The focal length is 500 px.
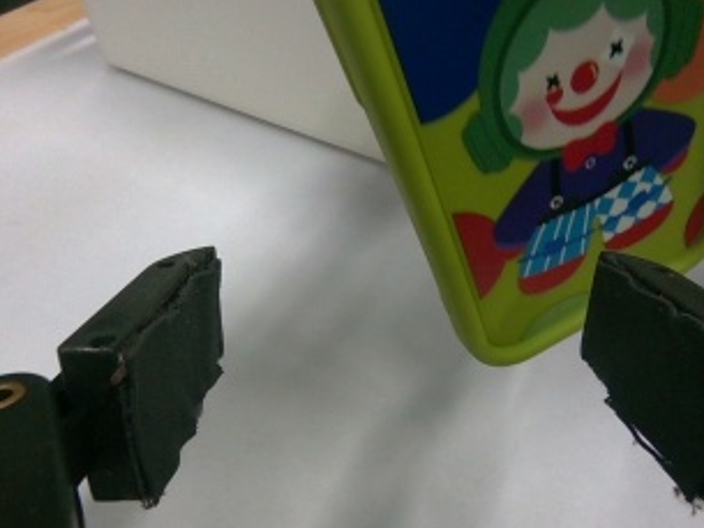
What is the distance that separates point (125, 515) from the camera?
162mm

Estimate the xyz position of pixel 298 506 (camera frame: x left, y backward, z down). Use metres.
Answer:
(0.018, -0.166, 0.081)

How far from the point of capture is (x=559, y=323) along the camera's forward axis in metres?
0.158

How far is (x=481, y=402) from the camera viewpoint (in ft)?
0.633

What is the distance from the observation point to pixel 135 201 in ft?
0.829

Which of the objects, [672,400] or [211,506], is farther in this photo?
[211,506]

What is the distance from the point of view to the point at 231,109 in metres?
0.303

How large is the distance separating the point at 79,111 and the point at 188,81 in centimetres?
6.7

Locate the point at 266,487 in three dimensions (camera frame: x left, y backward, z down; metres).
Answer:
(0.029, -0.169, 0.076)

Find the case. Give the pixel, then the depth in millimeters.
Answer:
[215, 56], 272 millimeters

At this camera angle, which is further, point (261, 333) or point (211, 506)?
point (261, 333)

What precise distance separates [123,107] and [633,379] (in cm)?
30.8

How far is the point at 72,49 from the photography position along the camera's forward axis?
0.343 metres

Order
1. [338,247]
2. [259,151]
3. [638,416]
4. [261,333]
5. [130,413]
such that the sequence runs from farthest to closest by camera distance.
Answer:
[259,151] > [338,247] > [261,333] > [638,416] > [130,413]

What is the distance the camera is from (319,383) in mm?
194

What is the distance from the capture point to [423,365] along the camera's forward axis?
0.661ft

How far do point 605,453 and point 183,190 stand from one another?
0.224 m

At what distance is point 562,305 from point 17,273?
0.735 feet
